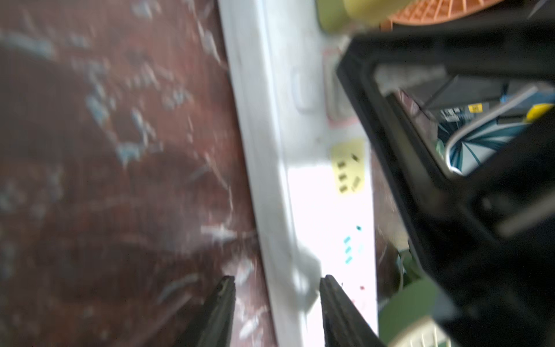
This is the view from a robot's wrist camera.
- Is the power strip at (315, 204) at a distance of less than 0.1 m from the tips of the gripper fingers?
Options: No | Yes
- Yes
